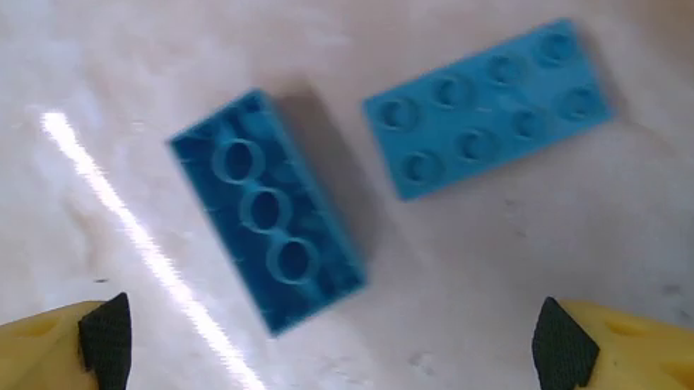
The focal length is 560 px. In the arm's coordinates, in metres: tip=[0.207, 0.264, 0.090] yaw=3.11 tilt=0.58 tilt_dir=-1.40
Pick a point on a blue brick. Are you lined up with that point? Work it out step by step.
Blue brick: pixel (495, 106)
Where the gripper would land: (359, 271)
Offset right in the image ≈ 0.039 m
Offset up in the image ≈ 0.045 m
Image right, in the arm's axes = (cos(yaw), sin(yaw)) = (cos(3.11), sin(3.11)) = (-1.000, 0.032)
Image up, in the arm's axes = (-sin(yaw), cos(yaw)) = (-0.032, -1.000)
Move = offset right * image right + offset up * image up = 0.039 * (-1.000, 0.032) + 0.045 * (-0.032, -1.000) = (-0.040, -0.044) m
Target = tip + move = (0.207, 0.264) + (-0.040, -0.044) = (0.167, 0.220) m
Length of the move = sqrt((-0.040)^2 + (-0.044)^2) = 0.059 m
Lined up (within 0.02 m)? 0.059 >= 0.02, so no
